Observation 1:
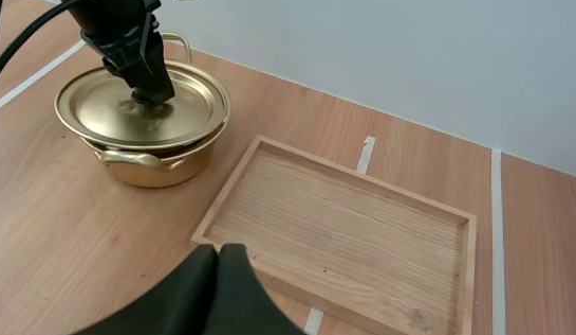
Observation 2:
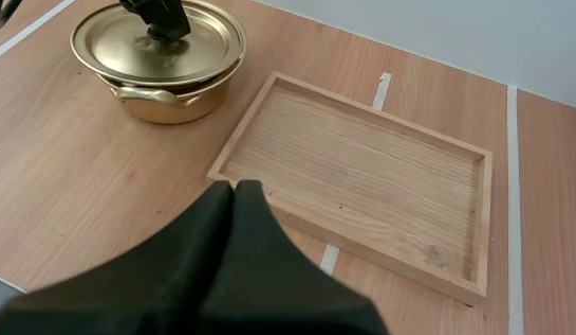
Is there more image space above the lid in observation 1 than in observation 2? Yes
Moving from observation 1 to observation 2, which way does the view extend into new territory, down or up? Down
